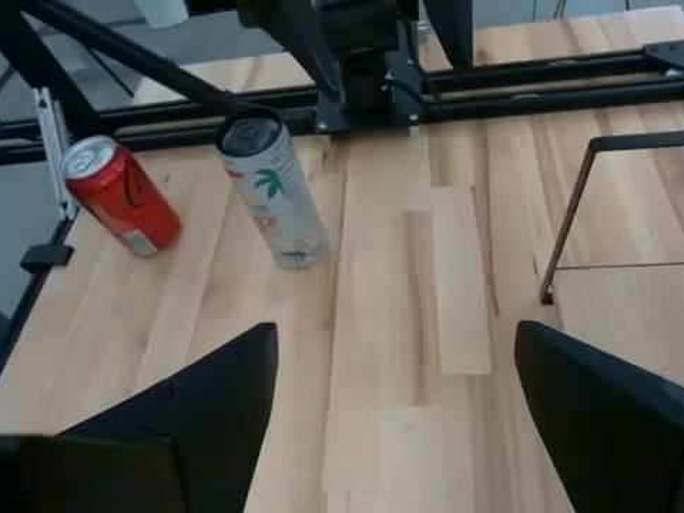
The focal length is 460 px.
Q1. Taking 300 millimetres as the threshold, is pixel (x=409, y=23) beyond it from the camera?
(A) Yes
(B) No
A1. (A) Yes

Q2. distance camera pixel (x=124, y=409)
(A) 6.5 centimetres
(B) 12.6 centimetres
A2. (A) 6.5 centimetres

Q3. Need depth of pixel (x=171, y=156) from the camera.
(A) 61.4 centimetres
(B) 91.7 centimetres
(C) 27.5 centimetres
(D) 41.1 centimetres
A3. (A) 61.4 centimetres

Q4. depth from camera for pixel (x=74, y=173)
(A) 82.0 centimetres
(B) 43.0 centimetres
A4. (B) 43.0 centimetres

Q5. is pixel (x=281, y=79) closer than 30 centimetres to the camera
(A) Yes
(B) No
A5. (B) No

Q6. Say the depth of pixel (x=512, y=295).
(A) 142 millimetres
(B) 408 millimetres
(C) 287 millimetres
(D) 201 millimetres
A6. (B) 408 millimetres

